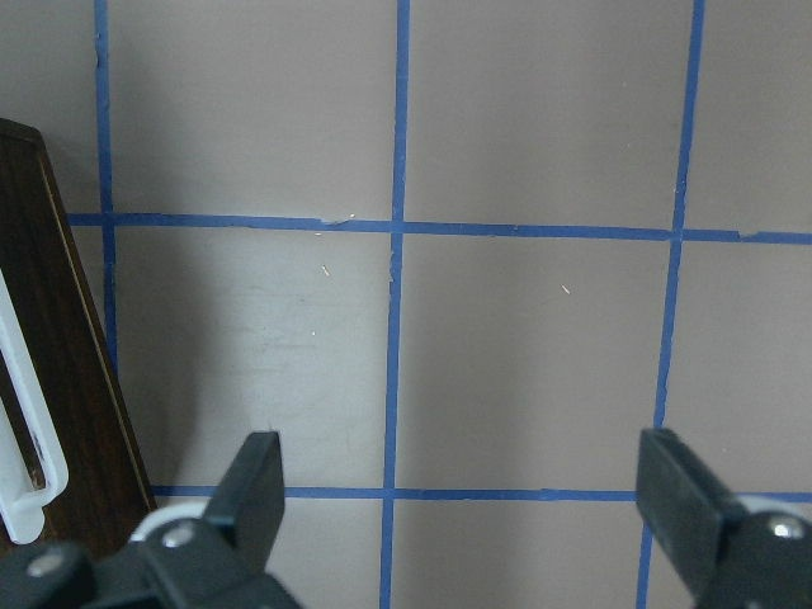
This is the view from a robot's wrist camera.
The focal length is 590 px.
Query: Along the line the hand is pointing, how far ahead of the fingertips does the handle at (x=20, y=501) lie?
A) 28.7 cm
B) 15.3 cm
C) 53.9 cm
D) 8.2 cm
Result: B) 15.3 cm
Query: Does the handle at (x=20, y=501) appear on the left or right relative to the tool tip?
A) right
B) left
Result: B) left
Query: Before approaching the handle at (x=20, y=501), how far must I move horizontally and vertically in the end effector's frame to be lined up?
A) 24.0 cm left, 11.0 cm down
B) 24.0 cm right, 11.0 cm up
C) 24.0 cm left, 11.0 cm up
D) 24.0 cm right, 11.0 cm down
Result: A) 24.0 cm left, 11.0 cm down
